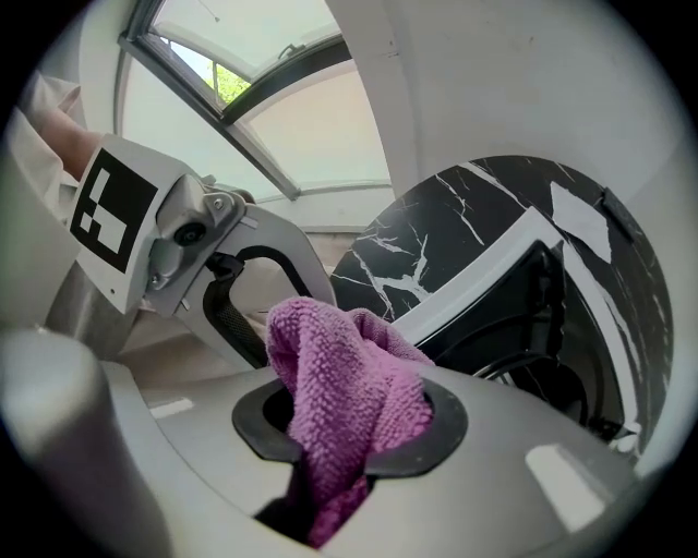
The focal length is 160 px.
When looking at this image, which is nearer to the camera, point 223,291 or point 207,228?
point 207,228

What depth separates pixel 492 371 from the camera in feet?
0.235

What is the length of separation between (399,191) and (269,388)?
0.712 metres

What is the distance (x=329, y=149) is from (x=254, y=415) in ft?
3.740

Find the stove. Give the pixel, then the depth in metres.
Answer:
(480,291), 0.091 metres

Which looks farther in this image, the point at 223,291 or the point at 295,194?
the point at 295,194

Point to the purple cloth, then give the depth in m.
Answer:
(326, 350), 0.058 m

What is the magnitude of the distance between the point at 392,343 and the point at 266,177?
4.657ft

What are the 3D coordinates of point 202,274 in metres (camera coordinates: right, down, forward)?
(-0.099, -0.003, 0.087)

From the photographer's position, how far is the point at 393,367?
0.069m

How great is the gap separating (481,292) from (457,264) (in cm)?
9.0

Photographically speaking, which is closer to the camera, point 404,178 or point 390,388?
point 390,388

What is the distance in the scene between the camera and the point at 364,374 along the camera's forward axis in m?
0.061

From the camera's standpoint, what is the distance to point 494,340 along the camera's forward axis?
79 millimetres

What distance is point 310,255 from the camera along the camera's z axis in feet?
0.359

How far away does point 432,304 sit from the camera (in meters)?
0.101

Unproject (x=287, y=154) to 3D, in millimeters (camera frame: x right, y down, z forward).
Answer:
(-436, -849, 927)

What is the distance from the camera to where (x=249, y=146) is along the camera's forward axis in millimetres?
795

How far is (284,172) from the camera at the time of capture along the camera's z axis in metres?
1.100
